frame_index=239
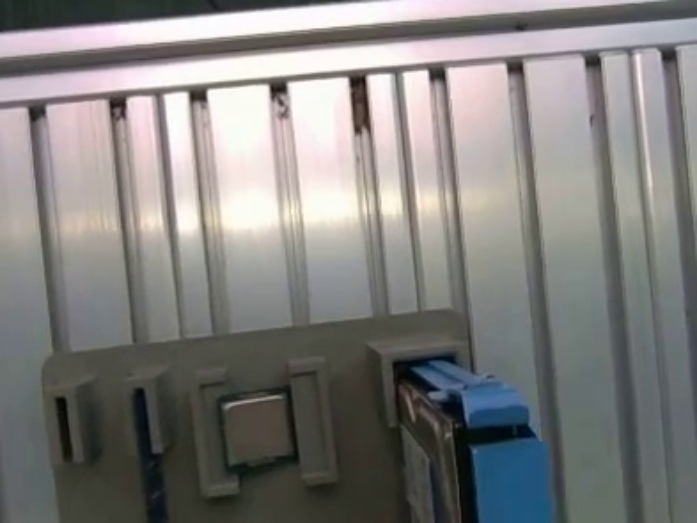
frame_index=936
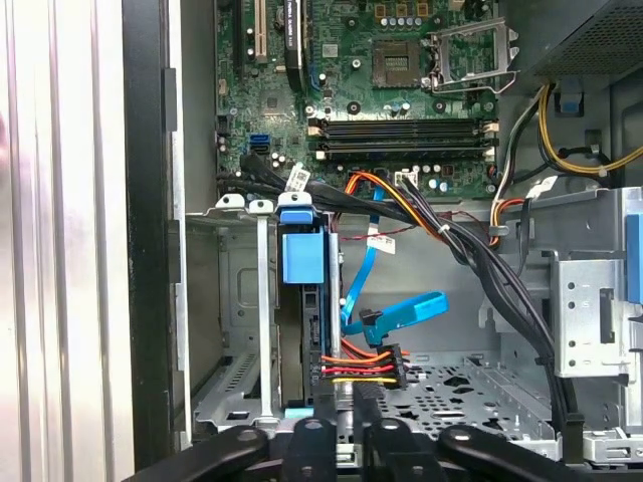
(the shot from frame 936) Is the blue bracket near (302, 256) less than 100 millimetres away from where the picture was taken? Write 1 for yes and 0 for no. 0
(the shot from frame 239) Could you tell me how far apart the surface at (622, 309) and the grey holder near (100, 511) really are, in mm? 280 millimetres
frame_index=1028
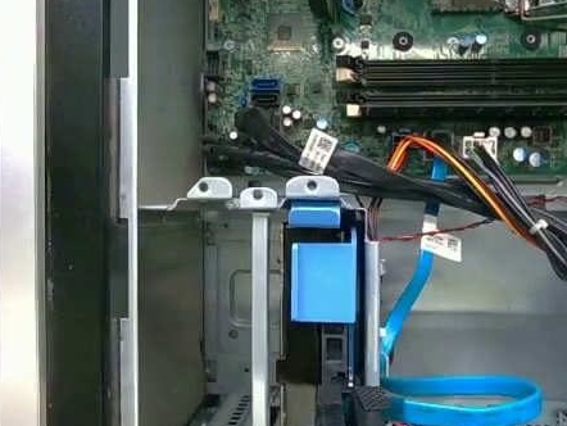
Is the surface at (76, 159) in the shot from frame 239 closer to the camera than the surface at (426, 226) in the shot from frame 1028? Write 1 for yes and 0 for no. 0
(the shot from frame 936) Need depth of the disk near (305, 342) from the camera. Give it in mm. 215 millimetres
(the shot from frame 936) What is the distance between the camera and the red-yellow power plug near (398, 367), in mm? 220 millimetres
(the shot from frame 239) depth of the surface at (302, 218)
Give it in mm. 353 millimetres
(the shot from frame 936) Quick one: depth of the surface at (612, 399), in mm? 213 millimetres
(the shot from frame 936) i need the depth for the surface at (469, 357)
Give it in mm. 363 millimetres
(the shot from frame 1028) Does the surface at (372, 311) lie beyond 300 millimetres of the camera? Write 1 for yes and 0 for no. 0
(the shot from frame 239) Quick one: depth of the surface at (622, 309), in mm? 362 millimetres
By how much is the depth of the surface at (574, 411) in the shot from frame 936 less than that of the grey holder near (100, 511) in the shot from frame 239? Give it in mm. 112 millimetres
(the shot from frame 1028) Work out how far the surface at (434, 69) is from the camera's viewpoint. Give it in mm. 292 millimetres
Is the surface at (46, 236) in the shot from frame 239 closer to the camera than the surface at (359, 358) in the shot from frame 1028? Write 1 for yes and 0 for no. 0
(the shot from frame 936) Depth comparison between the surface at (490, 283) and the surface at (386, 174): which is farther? the surface at (386, 174)
